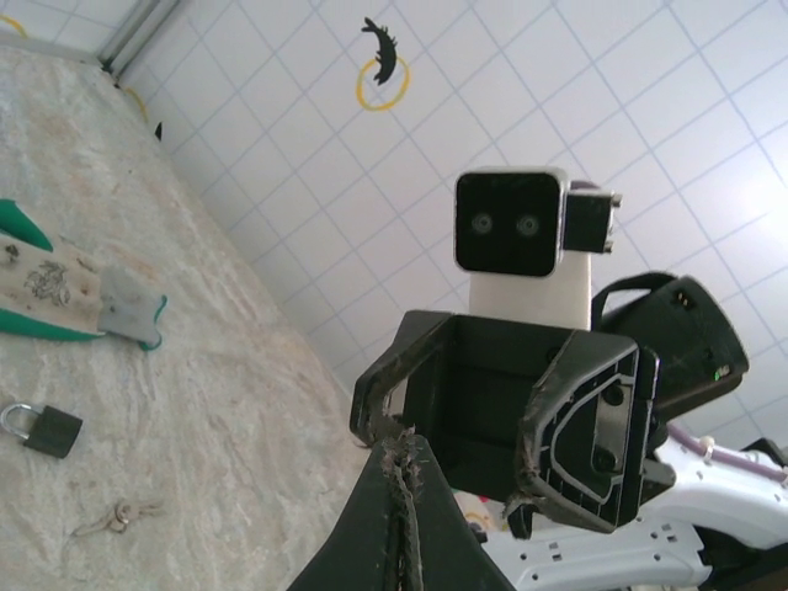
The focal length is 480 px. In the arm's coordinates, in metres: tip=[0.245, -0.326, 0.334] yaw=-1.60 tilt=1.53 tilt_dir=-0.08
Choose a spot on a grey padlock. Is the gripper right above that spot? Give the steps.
Grey padlock: at (53, 434)
Where the gripper would land: below the picture
Error right in the picture ≈ -0.019 m
Error up in the picture ≈ 0.182 m
Picture right, in the arm's axes = (cos(yaw), sin(yaw)) = (cos(-1.60), sin(-1.60)) = (-0.029, -1.000)
Picture up, in the arm's axes = (-sin(yaw), cos(yaw)) = (1.000, -0.029)
Move = error right × picture right + error up × picture up = -0.019 × (-0.029, -1.000) + 0.182 × (1.000, -0.029) = (0.183, 0.014) m
Goal = tip + move = (0.245, -0.326) + (0.183, 0.014) = (0.428, -0.312) m
Length of the move = √(0.183² + 0.014²) = 0.184 m
Lined up (within 0.02 m)? 0.184 ≥ 0.02, so no
